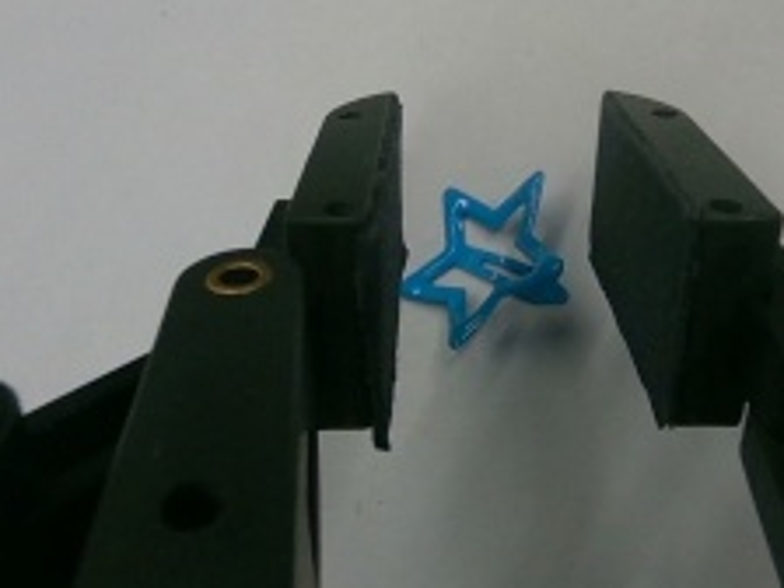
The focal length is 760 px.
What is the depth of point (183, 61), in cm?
16.6
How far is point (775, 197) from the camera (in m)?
0.120
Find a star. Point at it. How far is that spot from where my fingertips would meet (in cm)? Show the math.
Where the fingertips would meet: pixel (516, 206), depth ~ 11.2 cm
Star: pixel (523, 278), depth ~ 12.3 cm
Forward = object depth - fingertip depth = 12.3 - 11.2 = 1.1 cm
Right of the fingertips ~ 0.2 cm
Down from the fingertips ~ 1.2 cm
Total distance = sqrt(forward**2 + right**2 + down**2) = sqrt(1.1**2 + 0.2**2 + 1.2**2) = 1.6 cm
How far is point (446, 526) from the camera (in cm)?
11.1
